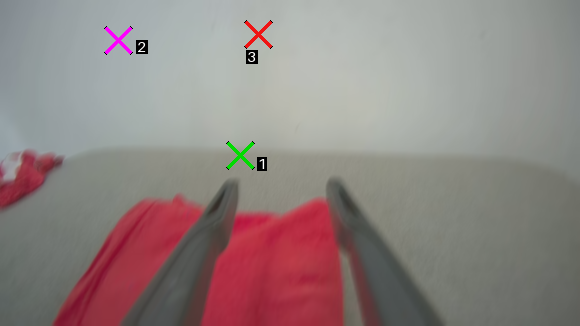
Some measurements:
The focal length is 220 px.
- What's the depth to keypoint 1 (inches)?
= 17.5
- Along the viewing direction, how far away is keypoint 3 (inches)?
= 19.5
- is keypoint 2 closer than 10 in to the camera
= No.
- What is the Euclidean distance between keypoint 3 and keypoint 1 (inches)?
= 11.3
